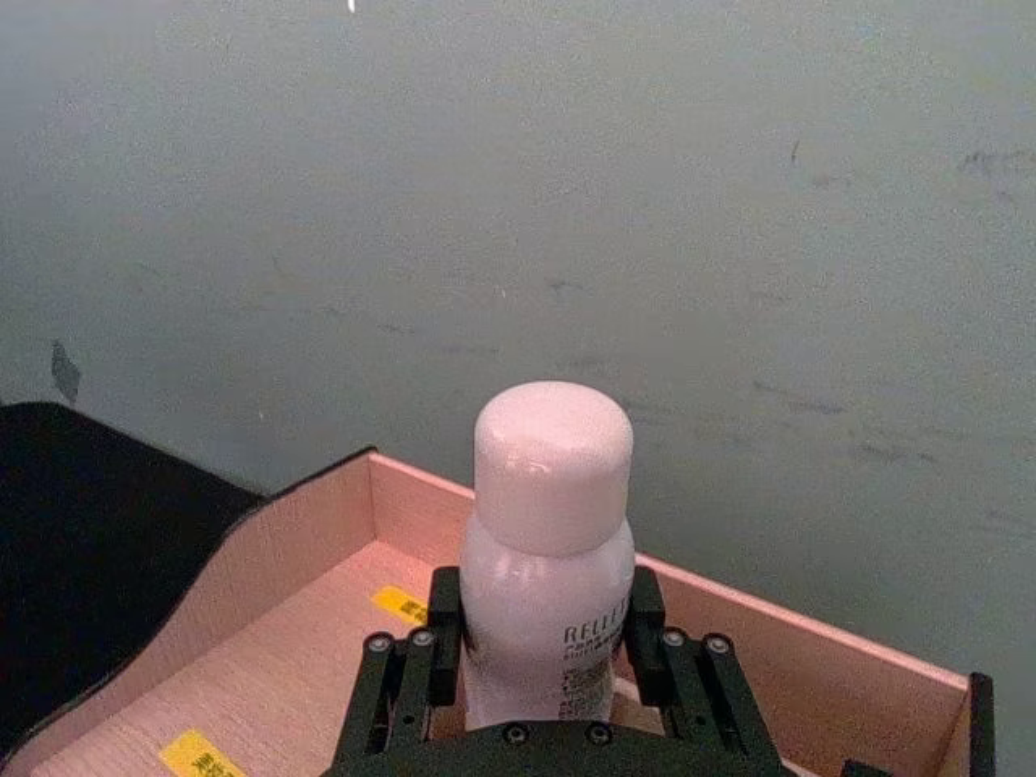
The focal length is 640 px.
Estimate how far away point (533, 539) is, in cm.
12.8
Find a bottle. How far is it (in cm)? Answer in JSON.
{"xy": [547, 534], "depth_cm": 12.7}
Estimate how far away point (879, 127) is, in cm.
23.8
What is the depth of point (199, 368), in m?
0.547
